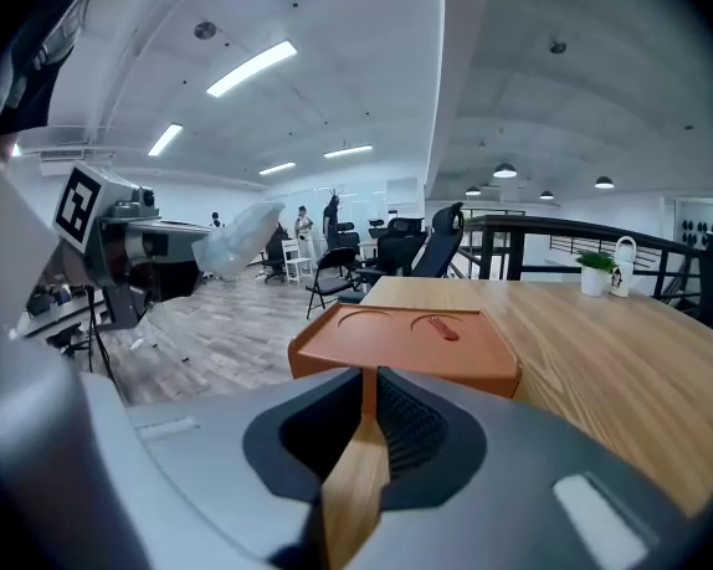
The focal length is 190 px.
Can you tell me whether point (201,204) or the box at pixel (405,335) is closer to the camera? Comparing point (201,204) with the box at pixel (405,335), the nearer to the camera is the box at pixel (405,335).
Point (390,260): less than 1.1 meters from camera? No
What's the range from the camera to point (229,216)? From where the picture was taken, point (229,216) is about 5.15 meters away.
